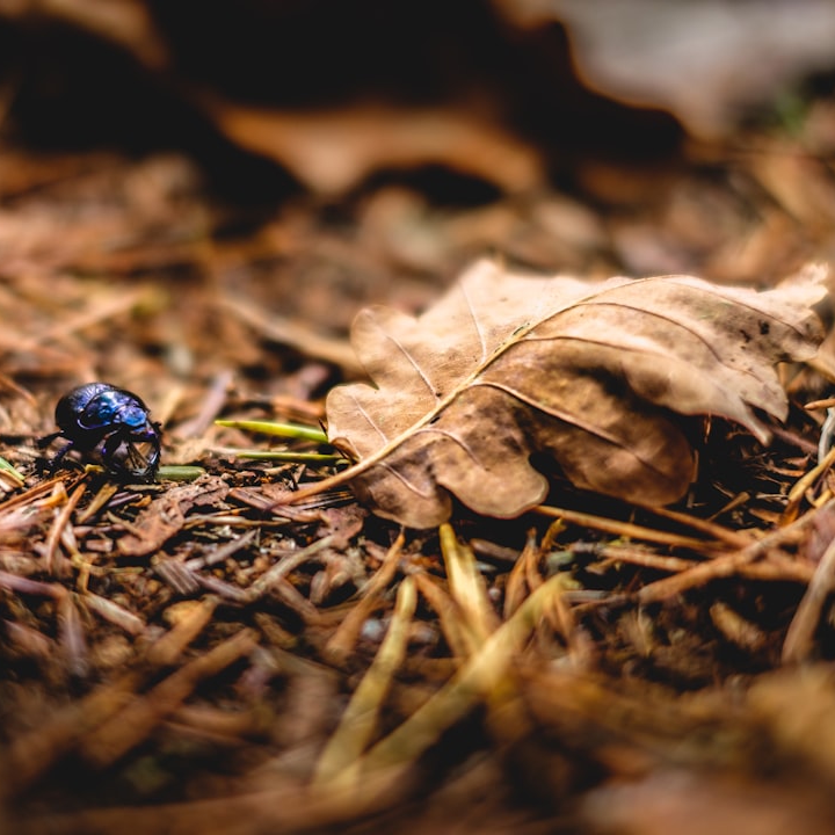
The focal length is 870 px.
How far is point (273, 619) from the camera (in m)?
0.10
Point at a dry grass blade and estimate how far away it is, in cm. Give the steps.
Location: (462, 685)
Edge pixels: (362, 772), (570, 578)
Size in pixels = sqrt((570 - 362)**2 + (772 - 578)**2) = 284 px
Actual size ~ 2.8 cm
Distance from the camera = focal length * actual size / size in pixels = 870 * 2.8 / 284 = 8.6 cm
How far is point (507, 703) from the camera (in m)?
0.08
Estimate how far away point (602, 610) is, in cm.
9.7
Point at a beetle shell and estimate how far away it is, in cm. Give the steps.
Location: (109, 429)
Edge pixels: (60, 399), (158, 459)
Size in pixels = sqrt((158 - 60)**2 + (459 - 399)**2) = 115 px
Actual size ~ 1.7 cm
Distance from the camera = focal length * actual size / size in pixels = 870 * 1.7 / 115 = 12.9 cm
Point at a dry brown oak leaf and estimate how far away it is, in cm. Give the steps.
Location: (558, 389)
Edge pixels: (328, 434), (820, 332)
Size in pixels = sqrt((820 - 328)**2 + (434 - 332)**2) = 502 px
Actual size ~ 6.2 cm
Distance from the camera = focal length * actual size / size in pixels = 870 * 6.2 / 502 = 10.7 cm
